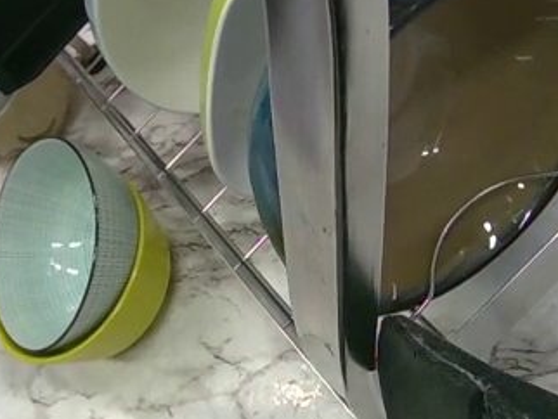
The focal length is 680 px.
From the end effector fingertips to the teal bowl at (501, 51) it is 5.3 inches.
